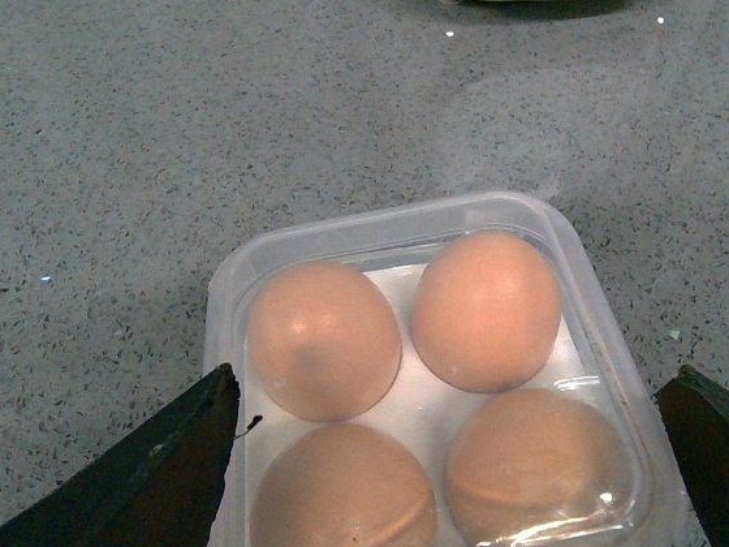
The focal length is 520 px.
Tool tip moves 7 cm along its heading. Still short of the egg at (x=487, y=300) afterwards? no
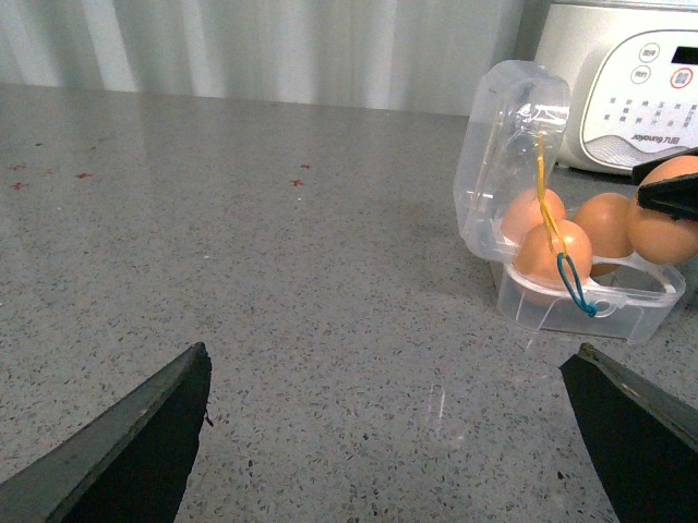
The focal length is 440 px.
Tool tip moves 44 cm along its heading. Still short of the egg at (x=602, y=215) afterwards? no
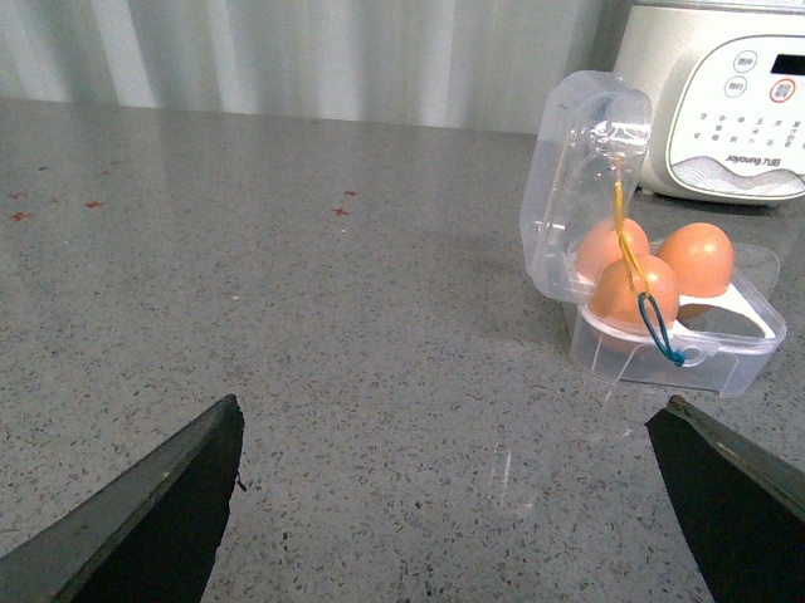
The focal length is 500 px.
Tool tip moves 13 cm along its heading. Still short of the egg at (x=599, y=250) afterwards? yes
